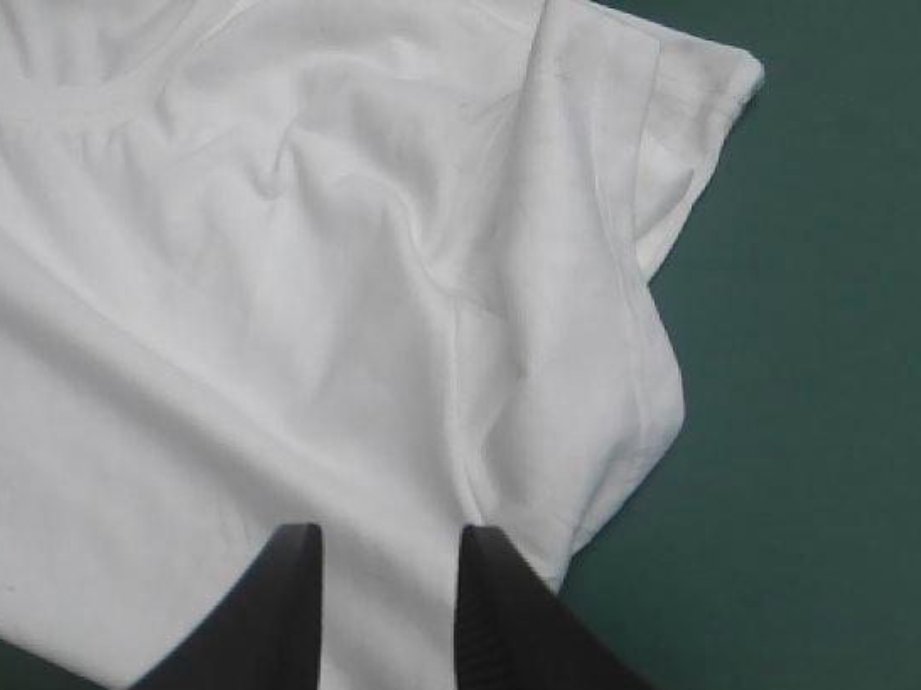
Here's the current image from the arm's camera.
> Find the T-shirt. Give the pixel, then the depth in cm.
(263, 253), 33.3 cm
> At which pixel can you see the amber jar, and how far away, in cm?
No amber jar in view.
